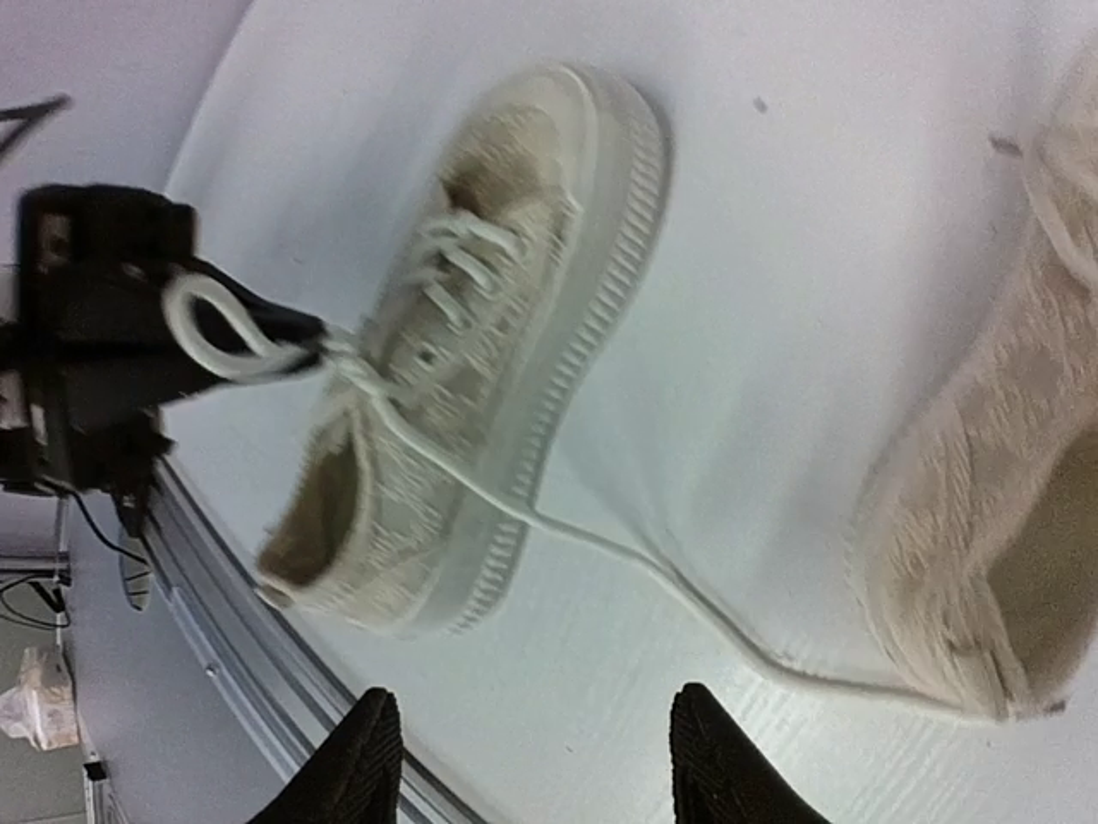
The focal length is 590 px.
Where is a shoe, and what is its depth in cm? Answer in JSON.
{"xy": [520, 266], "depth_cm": 19.3}
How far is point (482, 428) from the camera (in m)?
0.198
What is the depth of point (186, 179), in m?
0.525
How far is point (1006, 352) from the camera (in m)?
0.106
